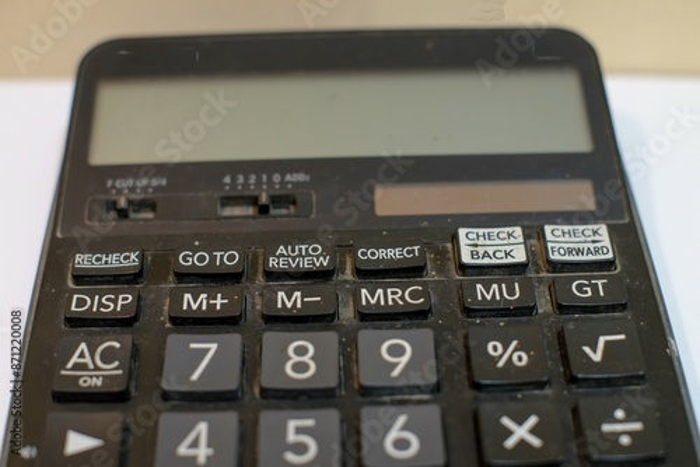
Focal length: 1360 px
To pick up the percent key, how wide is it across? 1.7 centimeters
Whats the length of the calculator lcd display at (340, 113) 12.1 centimeters
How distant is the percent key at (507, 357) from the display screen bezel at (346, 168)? 6.6 centimeters
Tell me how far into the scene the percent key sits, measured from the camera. 28.6 centimeters
